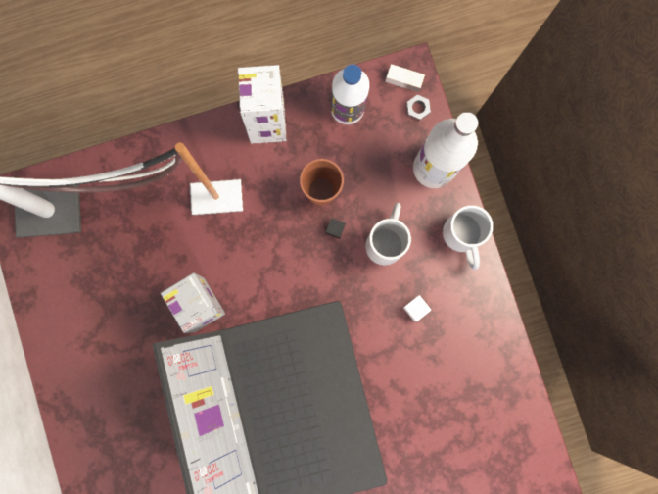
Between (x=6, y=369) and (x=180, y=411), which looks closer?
(x=180, y=411)

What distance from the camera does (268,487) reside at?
52.37 inches

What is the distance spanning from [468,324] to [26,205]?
0.776m

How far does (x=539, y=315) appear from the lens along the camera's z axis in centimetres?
219.5

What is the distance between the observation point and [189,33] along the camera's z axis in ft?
7.433

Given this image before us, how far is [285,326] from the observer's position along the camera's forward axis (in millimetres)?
1361

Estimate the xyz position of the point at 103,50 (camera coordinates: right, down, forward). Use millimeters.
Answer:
(-660, -575, 2256)

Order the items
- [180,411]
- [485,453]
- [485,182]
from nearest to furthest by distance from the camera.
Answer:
[180,411]
[485,453]
[485,182]

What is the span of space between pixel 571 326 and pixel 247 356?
99.4 centimetres

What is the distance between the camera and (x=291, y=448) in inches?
52.71

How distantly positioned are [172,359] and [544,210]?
1.087 metres

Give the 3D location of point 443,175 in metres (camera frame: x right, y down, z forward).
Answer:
(0.187, -0.117, 1.293)

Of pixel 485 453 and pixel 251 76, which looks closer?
pixel 251 76

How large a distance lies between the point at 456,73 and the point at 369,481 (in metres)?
1.329

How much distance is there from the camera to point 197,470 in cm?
118.1

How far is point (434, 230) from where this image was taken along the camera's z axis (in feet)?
4.581

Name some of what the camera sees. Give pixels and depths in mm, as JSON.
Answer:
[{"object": "laptop", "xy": [271, 408], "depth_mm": 1345}, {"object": "cup", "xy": [321, 180], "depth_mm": 1398}, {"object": "block", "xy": [417, 308], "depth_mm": 1350}]

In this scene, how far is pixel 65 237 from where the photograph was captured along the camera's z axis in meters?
1.383
